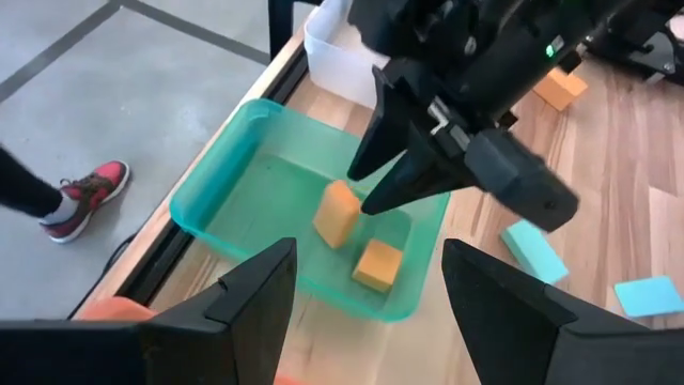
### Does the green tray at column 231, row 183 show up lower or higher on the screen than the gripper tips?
higher

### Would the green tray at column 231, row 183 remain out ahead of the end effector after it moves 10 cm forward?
yes

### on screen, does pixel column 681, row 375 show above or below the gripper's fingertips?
below

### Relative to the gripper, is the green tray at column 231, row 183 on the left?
yes

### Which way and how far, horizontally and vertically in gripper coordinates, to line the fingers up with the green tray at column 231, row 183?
left: 11.5 cm; down: 4.2 cm

